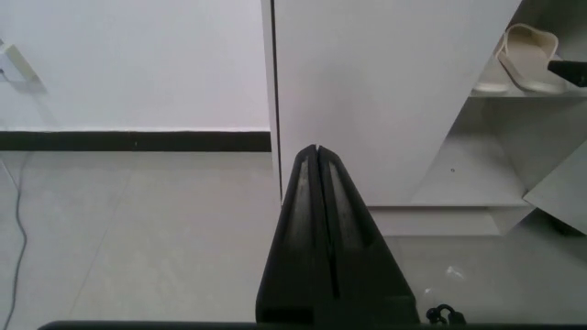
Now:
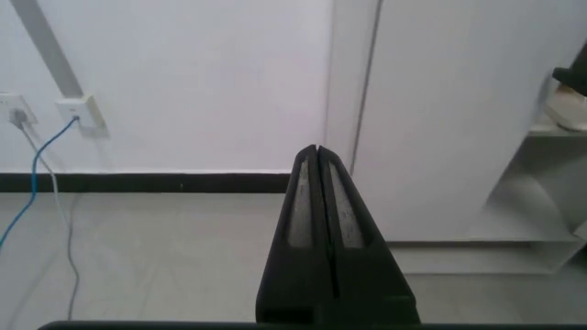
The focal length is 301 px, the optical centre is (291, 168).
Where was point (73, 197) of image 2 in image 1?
[23, 156]
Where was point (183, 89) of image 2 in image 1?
[115, 39]
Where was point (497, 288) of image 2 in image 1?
[447, 250]
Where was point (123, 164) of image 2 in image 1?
[68, 122]
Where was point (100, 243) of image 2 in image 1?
[49, 203]
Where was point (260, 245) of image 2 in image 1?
[211, 205]
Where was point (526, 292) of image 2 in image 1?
[474, 254]
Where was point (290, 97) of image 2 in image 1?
[233, 48]
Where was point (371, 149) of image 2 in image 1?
[291, 108]
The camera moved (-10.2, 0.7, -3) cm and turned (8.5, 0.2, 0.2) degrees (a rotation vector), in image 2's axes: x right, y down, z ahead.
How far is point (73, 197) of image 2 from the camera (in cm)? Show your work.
In image 1: (23, 156)
Lens distortion: small
Without the rotation = (23, 156) rotated by (-8.5, -0.2, -0.2) degrees = (20, 202)
Shift in x = 20 - 73 = -53 px
Pixels from centre = 20 - 291 = -271 px
Depth = (focal length × move right - pixels from centre × move ahead) / shift = (301 × (-10.2) - (-271) × (-3)) / (-53) = (-3070.2 - 813) / (-53) = -3883.2 / (-53) = 73.3 cm
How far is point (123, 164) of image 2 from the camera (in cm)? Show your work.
In image 1: (68, 122)
Lens distortion: small
Without the rotation = (68, 122) rotated by (-8.5, -0.2, -0.2) degrees = (69, 168)
Shift in x = 69 - 123 = -54 px
Pixels from centre = 69 - 291 = -222 px
Depth = (focal length × move right - pixels from centre × move ahead) / shift = (301 × (-10.2) - (-222) × (-3)) / (-54) = (-3070.2 - 666) / (-54) = -3736.2 / (-54) = 69.2 cm
